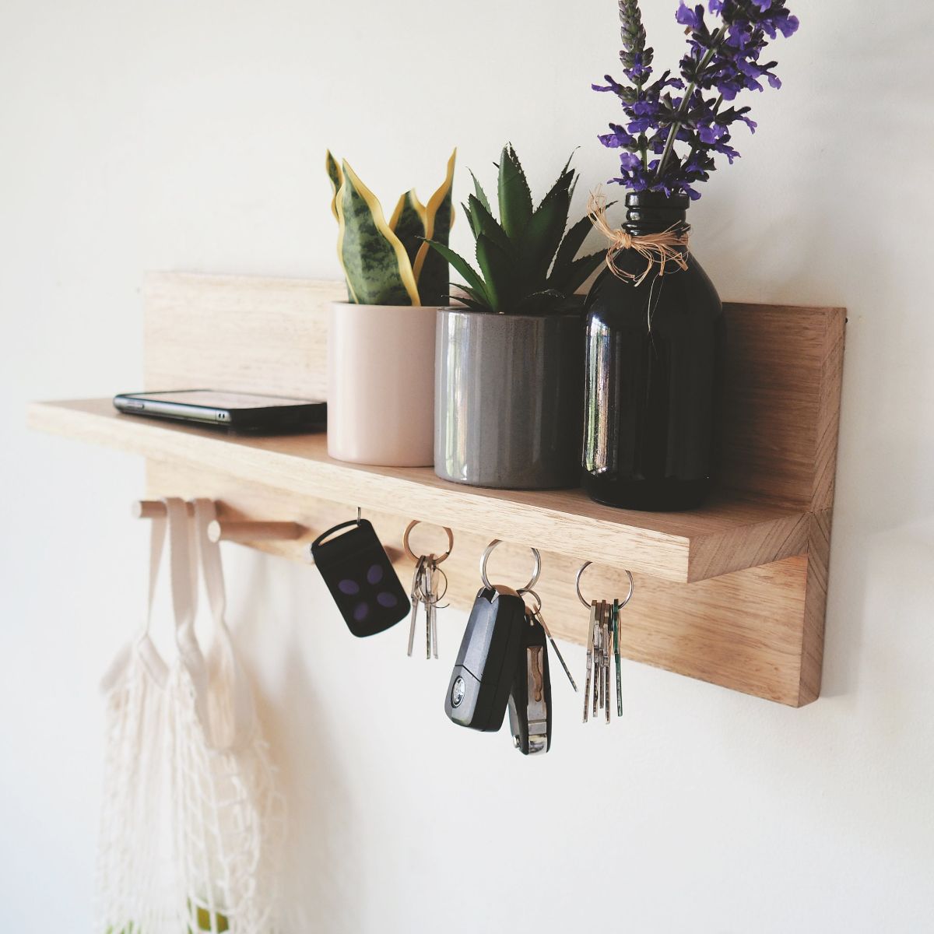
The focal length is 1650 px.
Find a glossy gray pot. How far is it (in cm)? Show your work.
Location: (509, 400)
Edges: (503, 316), (514, 487)
Apparent span = √((514 - 503)² + (487 - 316)²) = 171 px
Actual span ≈ 9.4 cm
Depth = focal length × actual span / apparent span = 1650 × 9.4 / 171 = 90.7 cm
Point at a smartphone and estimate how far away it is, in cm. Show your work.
Location: (228, 410)
Edges: (114, 401), (327, 416)
Apparent span = √((327 - 114)² + (416 - 401)²) = 214 px
Actual span ≈ 14.1 cm
Depth = focal length × actual span / apparent span = 1650 × 14.1 / 214 = 108.7 cm
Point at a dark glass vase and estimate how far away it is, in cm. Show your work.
Location: (651, 373)
Edges: (648, 508), (657, 194)
Apparent span = √((657 - 648)² + (508 - 194)²) = 314 px
Actual span ≈ 16.3 cm
Depth = focal length × actual span / apparent span = 1650 × 16.3 / 314 = 85.7 cm
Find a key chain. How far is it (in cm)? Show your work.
Location: (500, 661)
Edges: (495, 730), (496, 540)
Apparent span = √((496 - 495)² + (730 - 540)²) = 190 px
Actual span ≈ 10.8 cm
Depth = focal length × actual span / apparent span = 1650 × 10.8 / 190 = 93.8 cm
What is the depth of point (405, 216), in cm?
100.7
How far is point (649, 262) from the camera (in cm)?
85.3
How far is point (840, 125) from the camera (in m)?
0.898
